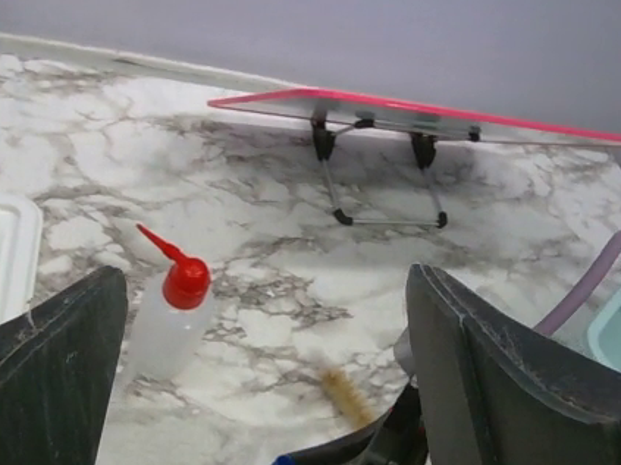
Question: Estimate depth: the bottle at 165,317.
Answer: Roughly 49.2 centimetres

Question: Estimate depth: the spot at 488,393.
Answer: Roughly 9.2 centimetres

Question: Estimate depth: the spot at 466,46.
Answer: Roughly 87.5 centimetres

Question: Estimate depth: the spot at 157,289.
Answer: Roughly 49.6 centimetres

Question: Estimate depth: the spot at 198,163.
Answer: Roughly 73.1 centimetres

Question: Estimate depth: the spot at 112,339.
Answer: Roughly 13.6 centimetres

